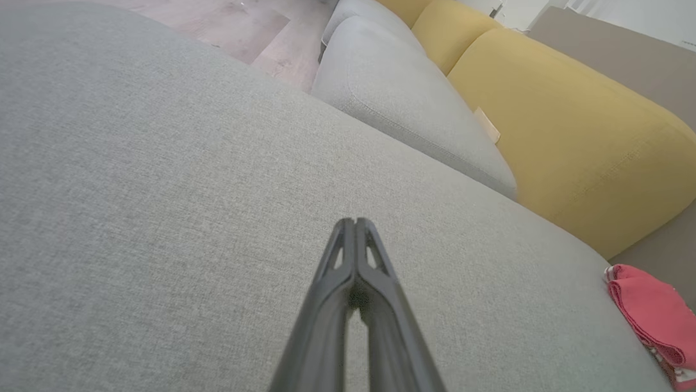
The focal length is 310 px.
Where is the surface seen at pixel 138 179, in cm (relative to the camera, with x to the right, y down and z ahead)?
(-13.5, -1.1, 20.2)

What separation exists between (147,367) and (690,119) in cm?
129.6

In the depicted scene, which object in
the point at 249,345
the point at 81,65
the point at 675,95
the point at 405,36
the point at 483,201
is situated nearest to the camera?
the point at 249,345

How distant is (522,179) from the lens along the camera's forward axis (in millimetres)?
882

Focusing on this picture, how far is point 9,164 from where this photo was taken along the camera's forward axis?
0.558ft

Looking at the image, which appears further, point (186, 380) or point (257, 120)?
point (257, 120)

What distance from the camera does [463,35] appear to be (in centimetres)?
162.6

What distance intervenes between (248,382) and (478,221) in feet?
1.072

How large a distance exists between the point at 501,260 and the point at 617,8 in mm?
1895

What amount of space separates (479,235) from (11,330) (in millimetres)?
384

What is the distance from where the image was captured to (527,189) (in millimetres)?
851

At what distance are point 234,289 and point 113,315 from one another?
5.9 centimetres

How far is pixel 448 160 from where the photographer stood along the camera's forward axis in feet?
2.419

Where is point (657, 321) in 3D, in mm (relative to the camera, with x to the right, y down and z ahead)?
(450, 182, 422)

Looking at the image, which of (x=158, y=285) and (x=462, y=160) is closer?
(x=158, y=285)

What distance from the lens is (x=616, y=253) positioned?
2.740 feet

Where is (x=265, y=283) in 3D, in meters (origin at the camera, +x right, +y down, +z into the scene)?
(-0.052, 0.055, 0.196)

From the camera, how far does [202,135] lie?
0.259m

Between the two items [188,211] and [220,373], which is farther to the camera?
[188,211]

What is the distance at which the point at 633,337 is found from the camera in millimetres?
405

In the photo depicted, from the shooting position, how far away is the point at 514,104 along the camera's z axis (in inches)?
41.65

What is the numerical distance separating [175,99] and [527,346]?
0.385 meters

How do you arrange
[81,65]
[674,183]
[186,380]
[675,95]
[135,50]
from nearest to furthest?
[186,380], [81,65], [135,50], [674,183], [675,95]
